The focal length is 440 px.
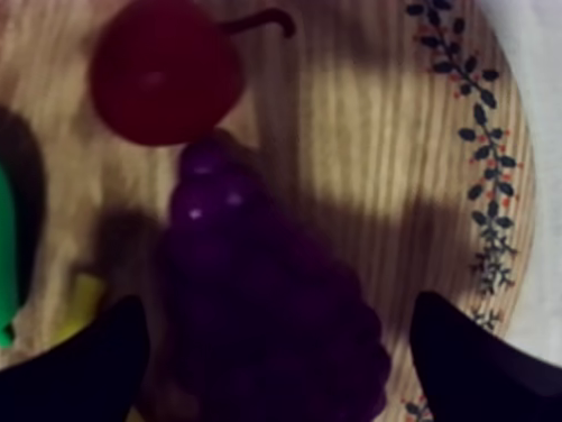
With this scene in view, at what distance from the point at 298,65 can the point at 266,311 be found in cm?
8.5

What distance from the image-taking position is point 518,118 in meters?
0.15

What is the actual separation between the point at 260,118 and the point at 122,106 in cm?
5.2

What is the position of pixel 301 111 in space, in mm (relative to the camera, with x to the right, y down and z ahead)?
(7, -35, 149)

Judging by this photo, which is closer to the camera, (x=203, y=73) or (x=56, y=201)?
(x=203, y=73)

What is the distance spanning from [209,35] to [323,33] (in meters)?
0.05

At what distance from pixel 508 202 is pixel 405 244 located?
0.04 meters

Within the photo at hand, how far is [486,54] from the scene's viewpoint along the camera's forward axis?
5.71 inches

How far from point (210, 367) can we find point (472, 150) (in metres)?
0.12

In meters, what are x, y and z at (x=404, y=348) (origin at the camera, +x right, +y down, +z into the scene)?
(0.049, 0.055, 0.163)

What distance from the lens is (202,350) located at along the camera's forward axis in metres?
0.11

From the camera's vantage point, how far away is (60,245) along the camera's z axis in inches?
5.88

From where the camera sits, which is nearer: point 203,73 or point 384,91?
point 203,73

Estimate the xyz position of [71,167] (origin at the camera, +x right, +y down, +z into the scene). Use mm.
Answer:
(-77, -16, 146)

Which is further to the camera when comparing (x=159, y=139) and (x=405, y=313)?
(x=405, y=313)

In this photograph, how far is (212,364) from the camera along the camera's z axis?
0.11 m

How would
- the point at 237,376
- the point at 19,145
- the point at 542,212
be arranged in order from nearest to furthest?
the point at 237,376 < the point at 19,145 < the point at 542,212

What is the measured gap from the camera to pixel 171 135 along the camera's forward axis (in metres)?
0.12

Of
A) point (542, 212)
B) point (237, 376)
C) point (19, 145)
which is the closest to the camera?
point (237, 376)

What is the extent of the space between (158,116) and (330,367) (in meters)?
0.08

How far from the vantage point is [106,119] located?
117 mm

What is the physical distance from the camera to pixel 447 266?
159mm

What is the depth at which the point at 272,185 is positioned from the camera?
153 mm
